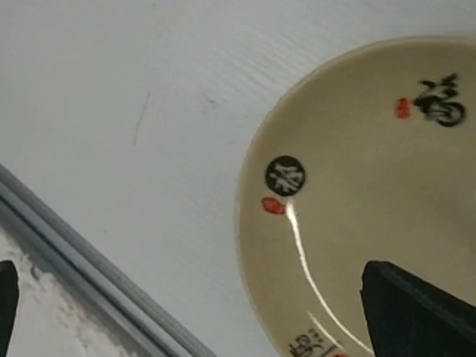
On which side, left or right, of the fingers is the metal rail @ (128, 314)?

left

How far must the jaws travel forward to reach the level of the metal rail @ (128, 314) in meters?

0.082 m

